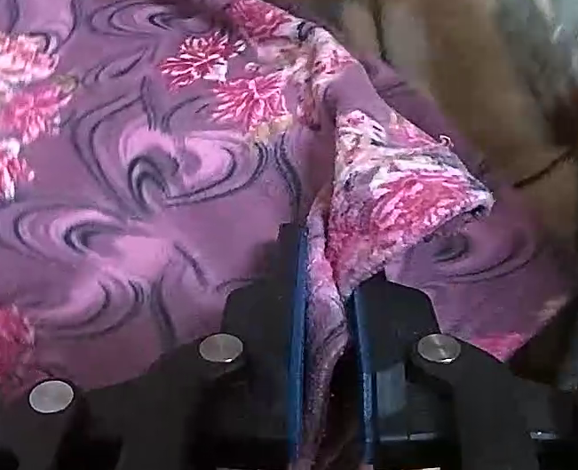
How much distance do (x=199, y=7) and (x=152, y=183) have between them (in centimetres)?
6.3

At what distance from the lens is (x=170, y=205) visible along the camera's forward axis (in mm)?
139

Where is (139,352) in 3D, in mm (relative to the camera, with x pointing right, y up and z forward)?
(-34, -28, 123)

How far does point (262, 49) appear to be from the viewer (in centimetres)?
15.7

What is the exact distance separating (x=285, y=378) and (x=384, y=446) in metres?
0.018

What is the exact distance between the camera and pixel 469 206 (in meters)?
0.117

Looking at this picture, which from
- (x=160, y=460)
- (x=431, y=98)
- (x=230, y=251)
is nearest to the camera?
(x=160, y=460)

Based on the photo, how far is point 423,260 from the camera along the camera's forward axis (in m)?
0.141

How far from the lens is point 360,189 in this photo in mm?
120

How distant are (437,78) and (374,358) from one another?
0.132 metres

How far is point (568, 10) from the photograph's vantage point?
20.4 cm

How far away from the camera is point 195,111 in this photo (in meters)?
0.149

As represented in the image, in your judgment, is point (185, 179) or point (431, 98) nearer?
point (185, 179)

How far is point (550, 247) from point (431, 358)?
84 millimetres

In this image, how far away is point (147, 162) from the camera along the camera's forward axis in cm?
14.2

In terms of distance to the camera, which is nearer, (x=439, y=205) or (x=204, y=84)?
(x=439, y=205)

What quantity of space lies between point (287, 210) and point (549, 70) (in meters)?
0.131

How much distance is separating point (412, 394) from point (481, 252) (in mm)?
75

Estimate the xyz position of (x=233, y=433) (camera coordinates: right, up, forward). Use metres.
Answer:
(-0.008, -0.028, 0.074)

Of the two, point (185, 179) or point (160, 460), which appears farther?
point (185, 179)

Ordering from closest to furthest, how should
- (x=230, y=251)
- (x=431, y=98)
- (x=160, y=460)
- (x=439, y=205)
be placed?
(x=160, y=460)
(x=439, y=205)
(x=230, y=251)
(x=431, y=98)

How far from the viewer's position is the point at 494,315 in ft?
0.443

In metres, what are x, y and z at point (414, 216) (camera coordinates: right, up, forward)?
(0.026, 0.004, 0.114)
